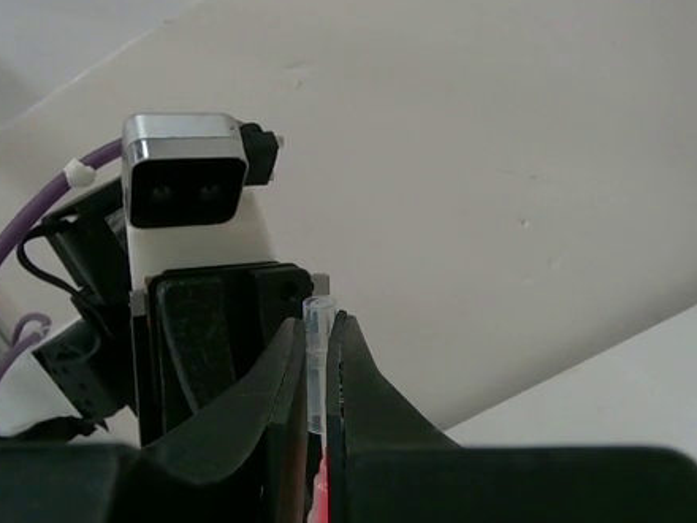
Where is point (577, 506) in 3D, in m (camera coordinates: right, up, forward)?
(0.012, -0.012, 0.032)

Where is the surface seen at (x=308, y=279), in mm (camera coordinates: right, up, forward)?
(-16, -7, 248)

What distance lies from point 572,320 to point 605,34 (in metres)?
0.320

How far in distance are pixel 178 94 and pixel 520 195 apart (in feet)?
1.281

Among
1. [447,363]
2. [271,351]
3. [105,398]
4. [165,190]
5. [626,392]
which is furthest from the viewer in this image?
[447,363]

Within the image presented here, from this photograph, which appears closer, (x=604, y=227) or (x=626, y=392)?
(x=626, y=392)

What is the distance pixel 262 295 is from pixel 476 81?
1.643 feet

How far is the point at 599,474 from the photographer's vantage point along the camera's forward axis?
3.3 cm

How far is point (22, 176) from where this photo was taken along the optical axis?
2.269 ft

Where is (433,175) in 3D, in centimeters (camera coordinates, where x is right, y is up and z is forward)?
(9.3, 9.5, 69.0)

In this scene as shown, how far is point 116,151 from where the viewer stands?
0.248 m

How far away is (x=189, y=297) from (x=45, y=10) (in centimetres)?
60.0

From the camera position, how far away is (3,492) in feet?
0.107

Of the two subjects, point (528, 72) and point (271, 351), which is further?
point (528, 72)

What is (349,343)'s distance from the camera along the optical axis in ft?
0.398

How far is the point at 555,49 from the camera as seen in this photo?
0.652 metres

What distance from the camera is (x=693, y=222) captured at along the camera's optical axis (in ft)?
2.303

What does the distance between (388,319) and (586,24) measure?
1.264 feet

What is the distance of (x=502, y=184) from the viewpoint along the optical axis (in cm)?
69.2

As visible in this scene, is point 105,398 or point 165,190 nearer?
point 165,190

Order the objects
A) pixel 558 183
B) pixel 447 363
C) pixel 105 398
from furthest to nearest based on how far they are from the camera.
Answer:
pixel 447 363, pixel 558 183, pixel 105 398

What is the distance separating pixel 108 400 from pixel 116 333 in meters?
0.040

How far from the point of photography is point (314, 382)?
109mm
